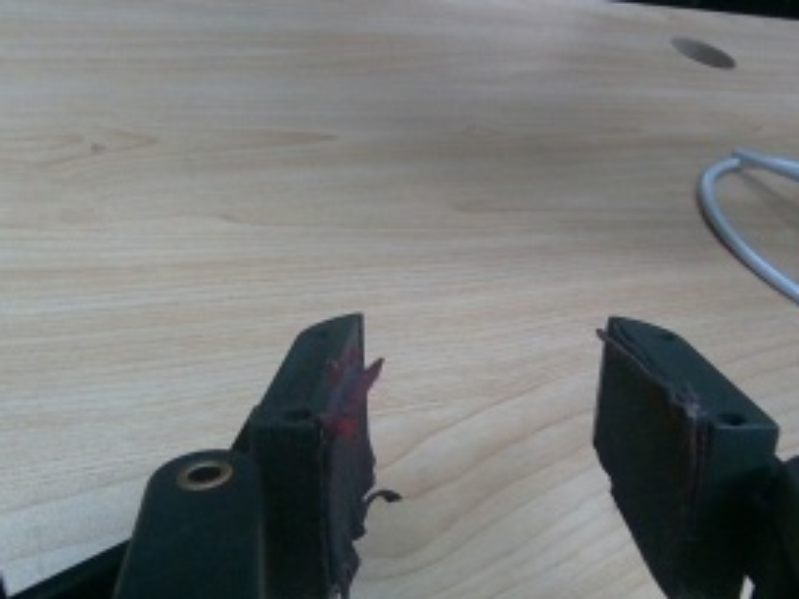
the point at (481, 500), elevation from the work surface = 0.0 cm
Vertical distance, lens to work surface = 14.4 cm
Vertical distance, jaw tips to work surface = 6.0 cm
